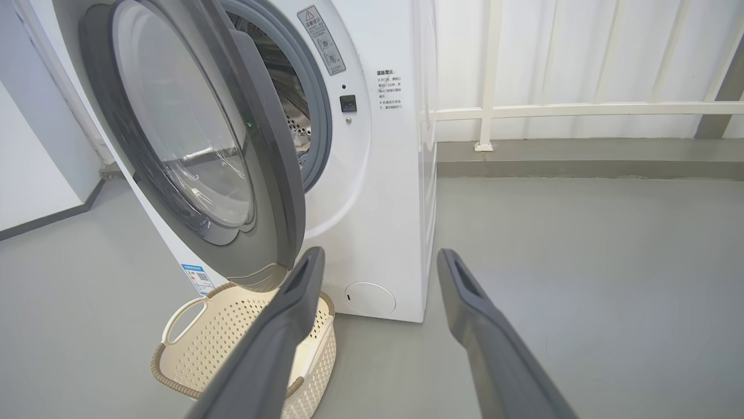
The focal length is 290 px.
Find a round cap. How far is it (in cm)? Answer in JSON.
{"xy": [370, 298], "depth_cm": 55.7}
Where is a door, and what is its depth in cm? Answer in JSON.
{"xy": [274, 174], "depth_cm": 24.1}
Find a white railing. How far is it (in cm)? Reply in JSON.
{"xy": [580, 109], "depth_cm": 101.3}
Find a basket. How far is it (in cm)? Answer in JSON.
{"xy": [232, 325], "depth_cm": 59.2}
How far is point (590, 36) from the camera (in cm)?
91.4
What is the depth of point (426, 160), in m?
0.473
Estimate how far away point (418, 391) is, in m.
0.473
